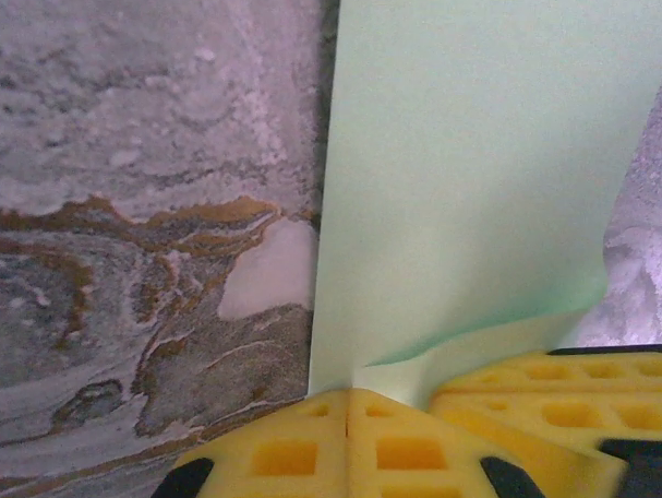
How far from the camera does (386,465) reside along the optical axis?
7.0cm

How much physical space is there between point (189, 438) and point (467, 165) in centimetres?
7.1

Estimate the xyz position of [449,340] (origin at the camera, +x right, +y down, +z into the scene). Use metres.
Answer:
(0.028, 0.022, 0.100)

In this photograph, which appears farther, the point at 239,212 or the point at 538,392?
the point at 538,392

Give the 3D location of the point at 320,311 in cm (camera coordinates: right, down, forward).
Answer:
(-0.2, 1.1, 7.8)

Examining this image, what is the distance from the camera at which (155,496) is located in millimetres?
55

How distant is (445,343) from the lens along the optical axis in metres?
0.10

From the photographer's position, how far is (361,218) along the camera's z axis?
7.3cm

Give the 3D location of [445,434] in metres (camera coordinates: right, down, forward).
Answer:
(0.019, 0.030, 0.068)

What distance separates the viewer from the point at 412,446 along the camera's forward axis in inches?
2.74

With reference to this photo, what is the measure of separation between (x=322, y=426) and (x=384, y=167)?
45 millimetres

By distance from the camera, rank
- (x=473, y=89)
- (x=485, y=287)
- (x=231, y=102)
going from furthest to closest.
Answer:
(x=485, y=287) → (x=473, y=89) → (x=231, y=102)

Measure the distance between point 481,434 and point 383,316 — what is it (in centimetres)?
3.1

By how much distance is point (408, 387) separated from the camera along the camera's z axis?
0.320 ft

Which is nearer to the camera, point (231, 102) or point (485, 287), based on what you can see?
point (231, 102)

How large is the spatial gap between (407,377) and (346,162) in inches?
2.12

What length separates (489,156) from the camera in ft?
0.27

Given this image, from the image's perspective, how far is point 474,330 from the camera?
0.343ft

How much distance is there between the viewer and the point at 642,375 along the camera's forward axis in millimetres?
96

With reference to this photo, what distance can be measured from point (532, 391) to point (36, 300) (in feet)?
0.30

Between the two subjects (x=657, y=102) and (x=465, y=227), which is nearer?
(x=465, y=227)

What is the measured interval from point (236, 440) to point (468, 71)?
7.2 centimetres

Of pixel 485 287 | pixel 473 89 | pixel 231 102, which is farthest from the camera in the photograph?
pixel 485 287
